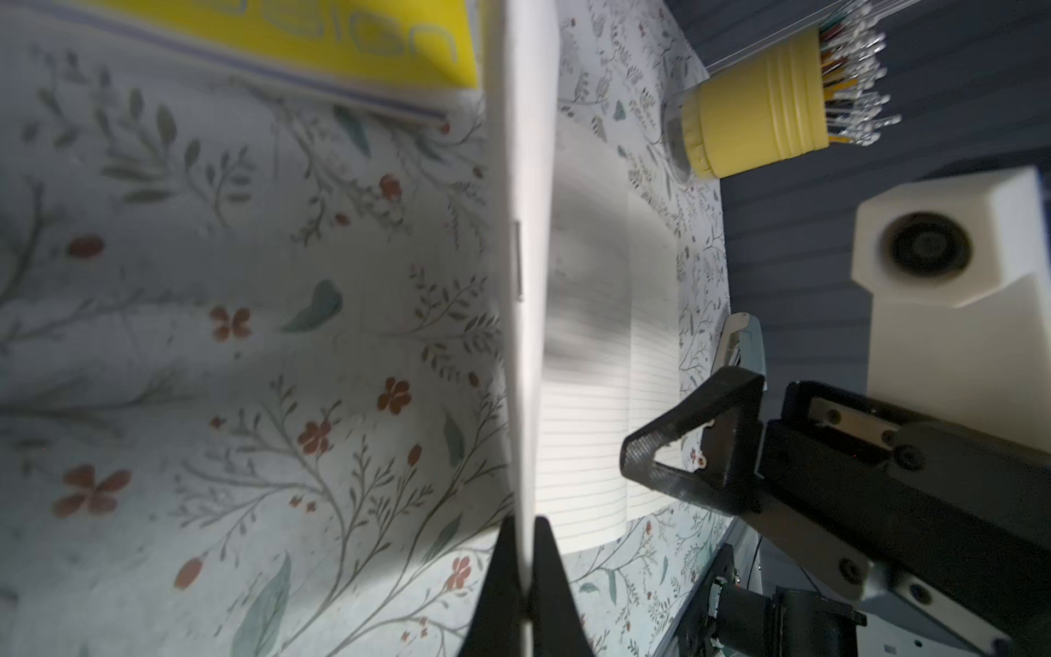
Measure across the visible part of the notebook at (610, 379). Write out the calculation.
Physical size ≈ 32.1 cm
Edge pixels: (600, 544), (624, 161)
Size in pixels = √((624 − 600)² + (544 − 161)²) = 384 px
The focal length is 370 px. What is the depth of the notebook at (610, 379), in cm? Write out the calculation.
Depth = focal length × physical size ÷ size in pixels = 370 × 32.1 ÷ 384 = 30.9 cm
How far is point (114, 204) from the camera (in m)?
0.110
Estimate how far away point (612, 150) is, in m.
0.346
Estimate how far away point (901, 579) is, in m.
0.121
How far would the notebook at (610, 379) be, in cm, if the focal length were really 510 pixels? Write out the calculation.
Depth = focal length × physical size ÷ size in pixels = 510 × 32.1 ÷ 384 = 42.6 cm
